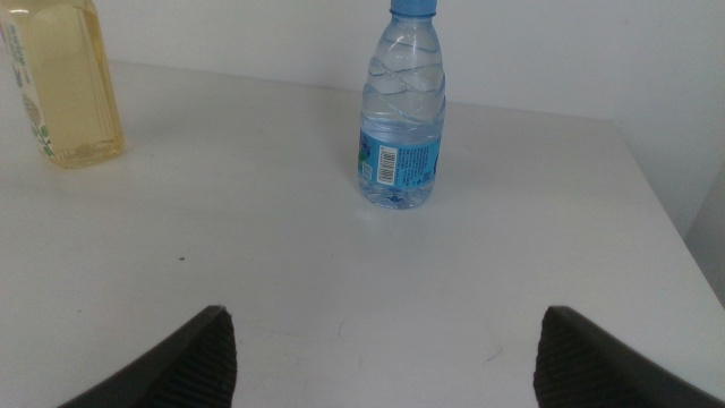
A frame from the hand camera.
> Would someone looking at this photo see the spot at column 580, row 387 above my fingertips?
No.
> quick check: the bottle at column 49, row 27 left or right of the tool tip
Should be left.
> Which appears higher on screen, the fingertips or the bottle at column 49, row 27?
In the shot, the bottle at column 49, row 27 appears higher than the fingertips.
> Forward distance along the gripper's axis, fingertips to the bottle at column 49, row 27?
Looks like 295 millimetres.
